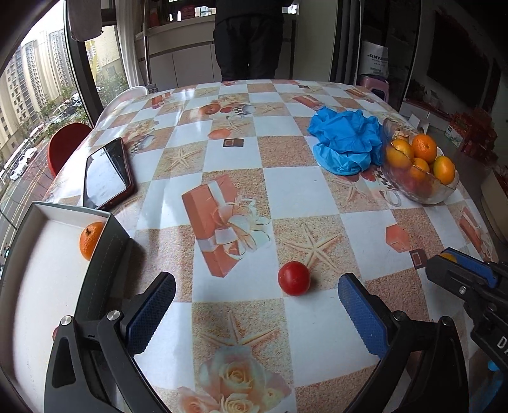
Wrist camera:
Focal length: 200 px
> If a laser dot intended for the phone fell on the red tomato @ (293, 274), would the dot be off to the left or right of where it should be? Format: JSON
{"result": "right"}
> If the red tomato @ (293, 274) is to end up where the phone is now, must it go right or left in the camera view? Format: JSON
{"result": "left"}
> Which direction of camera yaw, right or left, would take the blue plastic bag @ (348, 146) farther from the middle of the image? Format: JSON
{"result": "left"}
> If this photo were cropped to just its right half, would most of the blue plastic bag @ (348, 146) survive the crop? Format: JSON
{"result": "yes"}
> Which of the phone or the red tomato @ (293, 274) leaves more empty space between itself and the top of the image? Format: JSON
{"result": "the red tomato"}
